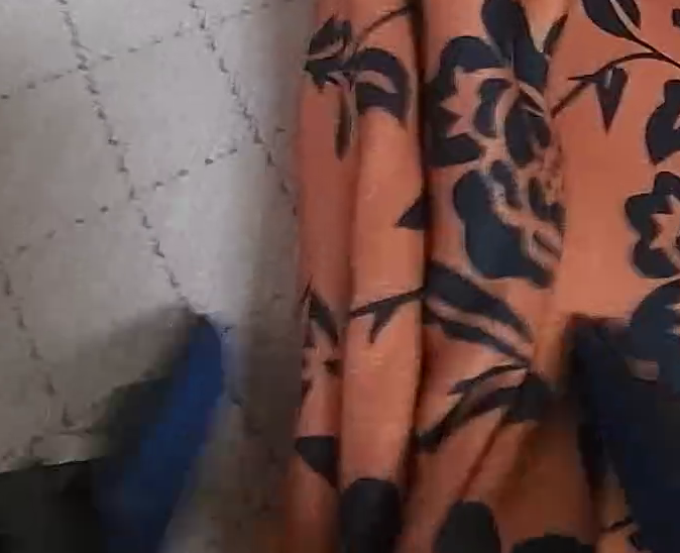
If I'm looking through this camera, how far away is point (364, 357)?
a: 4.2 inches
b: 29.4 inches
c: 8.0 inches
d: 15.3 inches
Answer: a
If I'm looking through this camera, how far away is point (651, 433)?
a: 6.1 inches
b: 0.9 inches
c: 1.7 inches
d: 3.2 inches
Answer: d
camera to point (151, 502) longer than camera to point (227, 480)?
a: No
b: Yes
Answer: a
